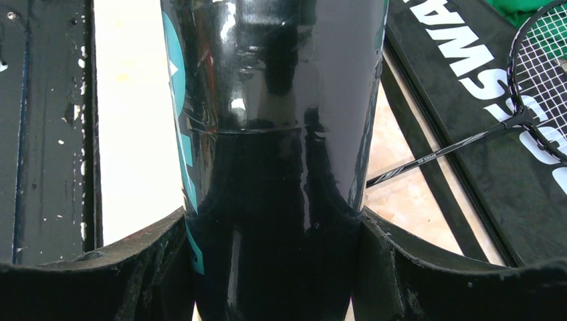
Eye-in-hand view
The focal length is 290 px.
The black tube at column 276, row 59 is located 9.7 cm from the end effector's fingertips.
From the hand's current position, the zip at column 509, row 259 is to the right.
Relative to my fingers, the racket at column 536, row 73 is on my right.
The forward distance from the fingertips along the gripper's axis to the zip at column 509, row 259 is 2.7 cm.
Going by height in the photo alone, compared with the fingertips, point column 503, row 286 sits lower.
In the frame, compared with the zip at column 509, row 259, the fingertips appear higher.
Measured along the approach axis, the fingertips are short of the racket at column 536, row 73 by 19.9 cm.
